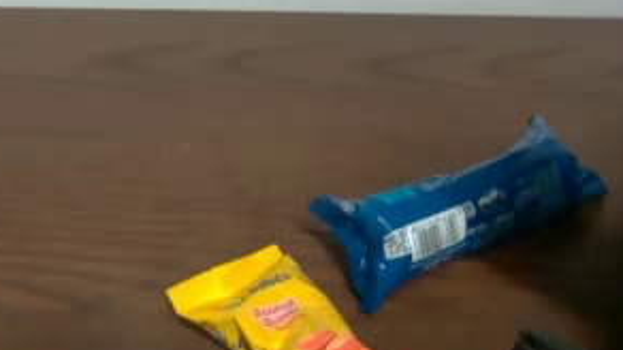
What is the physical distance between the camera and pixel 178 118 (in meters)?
0.44

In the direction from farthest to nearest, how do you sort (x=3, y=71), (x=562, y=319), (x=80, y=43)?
(x=80, y=43) → (x=3, y=71) → (x=562, y=319)

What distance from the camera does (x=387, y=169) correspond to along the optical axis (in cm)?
42.1

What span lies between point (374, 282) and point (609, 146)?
0.23 metres

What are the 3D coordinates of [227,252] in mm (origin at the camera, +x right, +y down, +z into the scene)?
(-43, 38, 345)

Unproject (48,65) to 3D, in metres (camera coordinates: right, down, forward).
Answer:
(-0.190, -0.079, 0.474)

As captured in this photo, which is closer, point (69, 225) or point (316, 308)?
point (316, 308)

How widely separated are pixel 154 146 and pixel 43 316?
14.4 centimetres

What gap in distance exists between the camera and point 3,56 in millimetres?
478

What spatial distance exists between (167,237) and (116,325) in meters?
0.06

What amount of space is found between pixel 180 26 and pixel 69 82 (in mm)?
126

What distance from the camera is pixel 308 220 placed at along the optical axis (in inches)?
14.67

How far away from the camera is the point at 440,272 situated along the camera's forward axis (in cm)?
35.6

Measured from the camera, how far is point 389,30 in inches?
23.05

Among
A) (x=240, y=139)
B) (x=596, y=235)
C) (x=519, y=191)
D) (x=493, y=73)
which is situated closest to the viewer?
(x=519, y=191)

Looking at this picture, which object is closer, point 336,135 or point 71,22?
point 336,135

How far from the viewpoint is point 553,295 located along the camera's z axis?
1.165 ft

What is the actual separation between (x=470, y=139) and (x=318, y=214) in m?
0.15

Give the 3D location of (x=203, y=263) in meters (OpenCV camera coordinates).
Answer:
(-0.053, 0.043, 0.336)

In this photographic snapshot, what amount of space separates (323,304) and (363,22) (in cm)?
36.2

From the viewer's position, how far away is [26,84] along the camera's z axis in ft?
1.48

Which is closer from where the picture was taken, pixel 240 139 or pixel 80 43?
pixel 240 139

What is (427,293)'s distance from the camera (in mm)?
343
